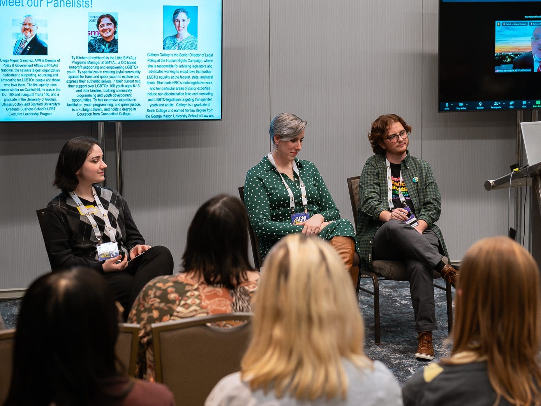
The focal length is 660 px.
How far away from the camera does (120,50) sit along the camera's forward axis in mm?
4415

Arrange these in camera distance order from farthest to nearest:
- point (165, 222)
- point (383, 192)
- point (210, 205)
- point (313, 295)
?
point (165, 222) > point (383, 192) > point (210, 205) > point (313, 295)

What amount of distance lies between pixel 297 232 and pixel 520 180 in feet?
3.88

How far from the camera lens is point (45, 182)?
472 centimetres

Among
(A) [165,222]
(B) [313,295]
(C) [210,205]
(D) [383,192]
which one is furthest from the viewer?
(A) [165,222]

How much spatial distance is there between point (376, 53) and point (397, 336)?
2.28 m

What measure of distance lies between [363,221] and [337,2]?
1.87m

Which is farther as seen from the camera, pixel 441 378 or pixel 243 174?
pixel 243 174

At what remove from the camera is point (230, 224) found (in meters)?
1.98

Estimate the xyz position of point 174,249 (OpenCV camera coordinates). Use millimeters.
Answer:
(-724, 350, 5014)

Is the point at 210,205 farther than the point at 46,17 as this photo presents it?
No

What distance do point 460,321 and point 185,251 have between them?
899 millimetres

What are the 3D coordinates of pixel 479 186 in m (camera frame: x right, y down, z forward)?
(1.70, -0.13, 5.35)

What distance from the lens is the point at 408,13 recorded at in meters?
5.10

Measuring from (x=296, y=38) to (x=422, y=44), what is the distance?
101 cm

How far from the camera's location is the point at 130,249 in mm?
3553

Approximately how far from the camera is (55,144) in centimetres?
469

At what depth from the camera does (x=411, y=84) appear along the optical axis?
5154 millimetres

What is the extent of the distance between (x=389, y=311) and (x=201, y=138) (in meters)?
1.85

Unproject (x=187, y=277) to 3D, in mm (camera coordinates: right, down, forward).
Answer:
(-250, 224, 2001)

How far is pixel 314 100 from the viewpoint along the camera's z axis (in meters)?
5.04

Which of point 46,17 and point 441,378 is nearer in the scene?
point 441,378

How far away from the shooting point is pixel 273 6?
16.2 feet
